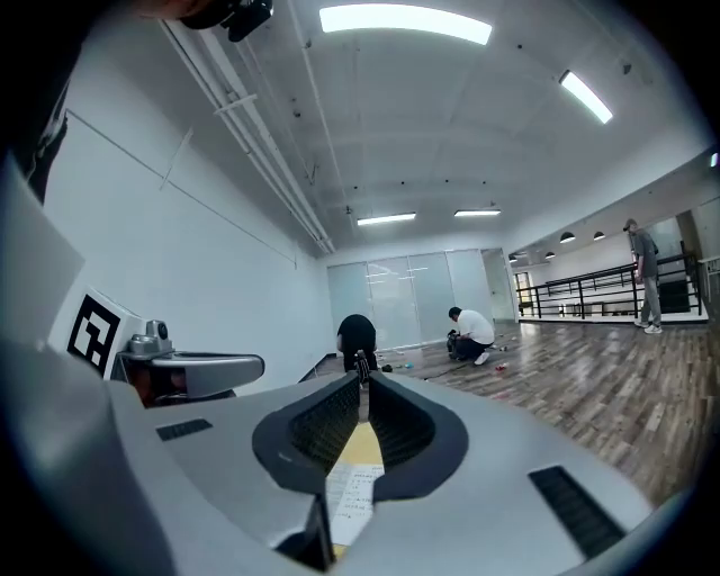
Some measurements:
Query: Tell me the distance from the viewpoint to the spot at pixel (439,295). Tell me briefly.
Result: Roughly 4.5 m from the viewpoint.
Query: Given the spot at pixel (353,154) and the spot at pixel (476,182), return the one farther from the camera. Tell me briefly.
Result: The spot at pixel (476,182), by depth.
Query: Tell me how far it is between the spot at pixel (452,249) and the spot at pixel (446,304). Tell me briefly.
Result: About 1.6 m apart.
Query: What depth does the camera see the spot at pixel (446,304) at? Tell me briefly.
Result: Approximately 4.4 m.
